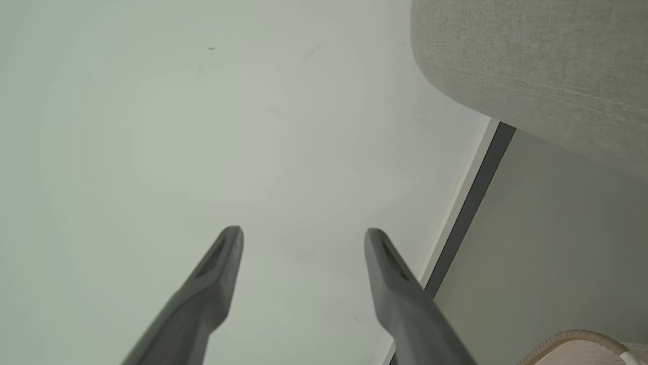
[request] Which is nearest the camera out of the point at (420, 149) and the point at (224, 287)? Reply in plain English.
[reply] The point at (224, 287), I think.
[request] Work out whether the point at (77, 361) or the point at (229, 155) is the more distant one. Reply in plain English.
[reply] I think the point at (77, 361).
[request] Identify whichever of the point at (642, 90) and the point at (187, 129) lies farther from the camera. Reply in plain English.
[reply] The point at (187, 129) lies farther out.
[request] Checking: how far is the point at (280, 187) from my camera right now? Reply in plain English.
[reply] The depth is 64.0 cm.
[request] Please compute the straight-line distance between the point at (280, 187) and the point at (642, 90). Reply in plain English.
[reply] Straight line: 54.8 cm.
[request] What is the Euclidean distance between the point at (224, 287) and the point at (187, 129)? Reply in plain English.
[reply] Just about 54.8 cm.
